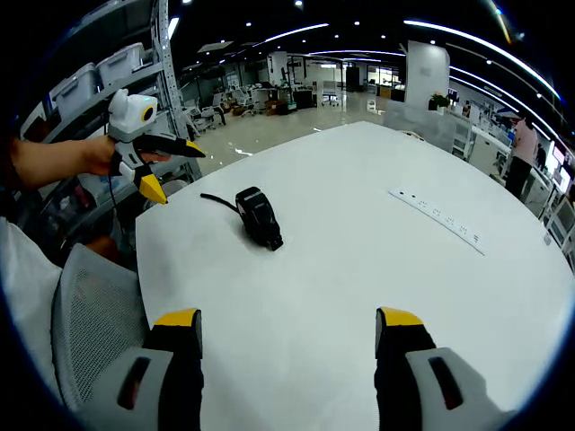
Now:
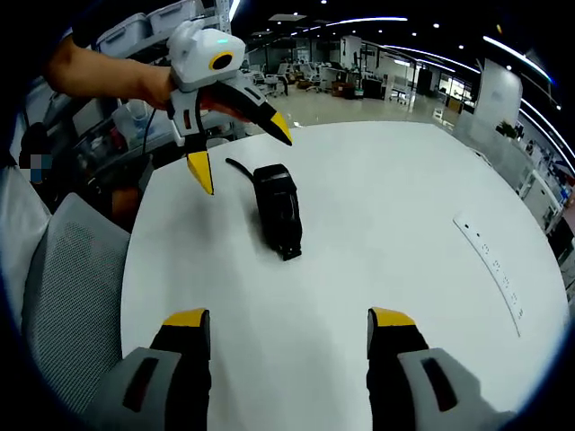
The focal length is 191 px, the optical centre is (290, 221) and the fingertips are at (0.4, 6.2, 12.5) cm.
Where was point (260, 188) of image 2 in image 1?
[244, 205]
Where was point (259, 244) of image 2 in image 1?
[251, 246]
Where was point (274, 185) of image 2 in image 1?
[254, 200]
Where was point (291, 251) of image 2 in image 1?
[276, 242]
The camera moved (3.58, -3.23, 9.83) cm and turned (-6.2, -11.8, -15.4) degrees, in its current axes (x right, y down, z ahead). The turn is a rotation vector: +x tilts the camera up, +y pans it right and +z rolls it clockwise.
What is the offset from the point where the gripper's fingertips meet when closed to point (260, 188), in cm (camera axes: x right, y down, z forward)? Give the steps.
Match in image 1: (244, 205)
Lens distortion: small
With the camera's turn undone = (244, 205) rotated by (6.2, 11.8, 15.4) degrees = (292, 178)
Shift in x = 292 − 260 = 32 px
Pixels from centre = 292 − 290 = 2 px
Depth = (focal length × move right − pixels from centre × move ahead) / shift = (191 × 3.58 − 2 × 9.83) / 32 = (683.78 − 19.66) / 32 = 664.12 / 32 = 20.8 cm
Right of the camera ≈ -3.4 cm
Down from the camera ≈ -3.7 cm
Offset = (right, down, depth) − fingertips = (-3.4, -3.7, 20.8) − (0.4, 6.2, 12.5) = (-3.8, -9.9, 8.3) cm
Between the fingers? no
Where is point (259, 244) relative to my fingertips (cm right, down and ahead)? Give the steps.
Match in image 1: (251, 246)
Lens distortion: small
With the camera's turn undone = (251, 246) rotated by (6.2, 11.8, 15.4) degrees = (288, 219)
Shift in x = 288 − 259 = 29 px
Pixels from centre = 288 − 290 = -2 px
Depth = (focal length × move right − pixels from centre × move ahead) / shift = (191 × 3.58 − (-2) × 9.83) / 29 = (683.78 − (-19.66)) / 29 = 703.44 / 29 = 24.3 cm
Right of the camera ≈ -4.1 cm
Down from the camera ≈ 3.0 cm
Offset = (right, down, depth) − fingertips = (-4.1, 3.0, 24.3) − (0.4, 6.2, 12.5) = (-4.5, -3.2, 11.8) cm
Between the fingers? no
